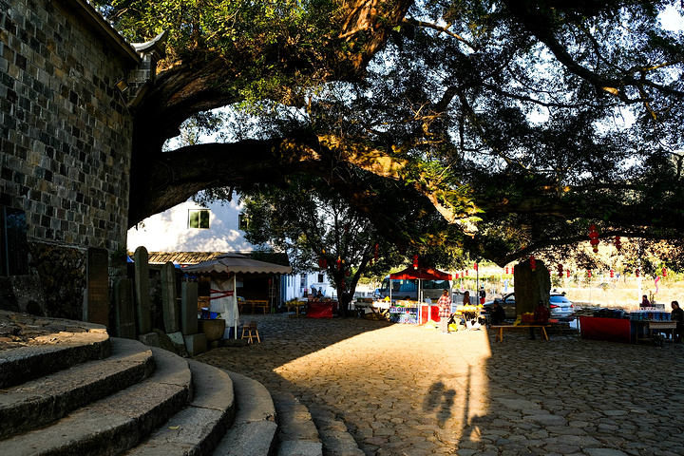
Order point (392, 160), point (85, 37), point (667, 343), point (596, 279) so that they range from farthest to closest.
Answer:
point (596, 279)
point (667, 343)
point (392, 160)
point (85, 37)

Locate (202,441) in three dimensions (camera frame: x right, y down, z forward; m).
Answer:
(-0.90, 1.38, 3.26)

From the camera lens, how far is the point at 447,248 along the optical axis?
39.5ft

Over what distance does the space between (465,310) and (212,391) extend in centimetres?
1552

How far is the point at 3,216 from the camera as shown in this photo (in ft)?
21.1

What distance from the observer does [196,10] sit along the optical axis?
938 cm

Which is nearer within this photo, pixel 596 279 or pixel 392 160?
pixel 392 160

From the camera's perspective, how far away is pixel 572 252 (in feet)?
65.3

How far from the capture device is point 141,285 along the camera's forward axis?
30.5 feet

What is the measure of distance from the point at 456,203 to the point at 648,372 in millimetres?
4651

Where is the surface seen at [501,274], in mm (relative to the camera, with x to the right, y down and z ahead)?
(15568, 4508, 49219)

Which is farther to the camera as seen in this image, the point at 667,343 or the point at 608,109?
the point at 667,343

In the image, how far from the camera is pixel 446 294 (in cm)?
1847

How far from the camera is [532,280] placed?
19000 millimetres

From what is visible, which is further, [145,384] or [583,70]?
[583,70]

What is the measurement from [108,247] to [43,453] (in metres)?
7.89

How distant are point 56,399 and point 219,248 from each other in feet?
85.7

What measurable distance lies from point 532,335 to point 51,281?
12857mm

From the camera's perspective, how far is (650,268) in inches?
723

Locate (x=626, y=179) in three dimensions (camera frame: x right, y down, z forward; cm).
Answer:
(720, -124, 1273)

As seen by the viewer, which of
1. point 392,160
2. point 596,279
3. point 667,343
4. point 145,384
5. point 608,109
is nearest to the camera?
point 145,384

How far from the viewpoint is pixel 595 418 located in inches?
230

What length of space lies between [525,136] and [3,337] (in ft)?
38.6
